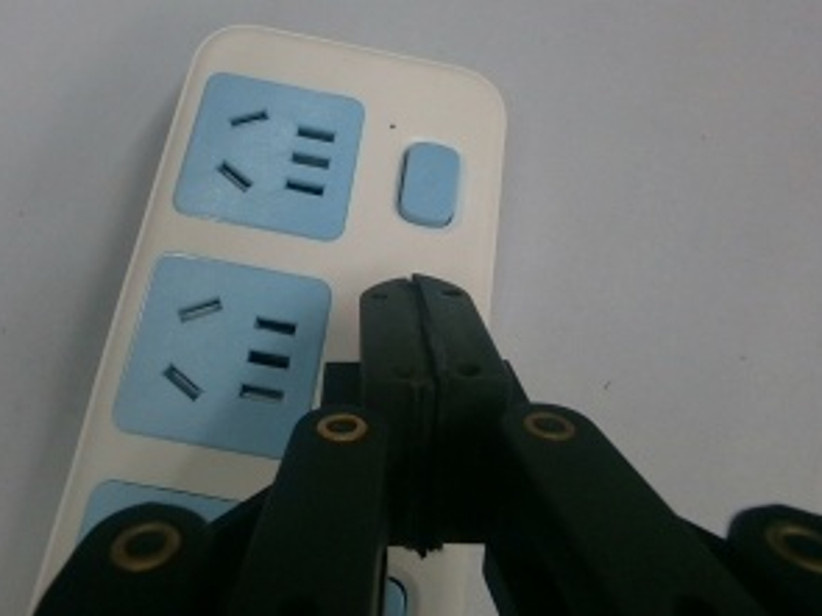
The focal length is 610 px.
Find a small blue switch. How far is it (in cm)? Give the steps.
Pixel: (430, 182)
Opposite edges: (403, 181), (458, 189)
Apparent size = sqrt((458 - 403)^2 + (189 - 181)^2) = 56 px
Physical size ≈ 1.2 cm
Distance = focal length * physical size / apparent size = 610 * 1.2 / 56 = 13.1 cm
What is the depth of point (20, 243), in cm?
14.4
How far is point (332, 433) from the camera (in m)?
0.07
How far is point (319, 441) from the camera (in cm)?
6.9
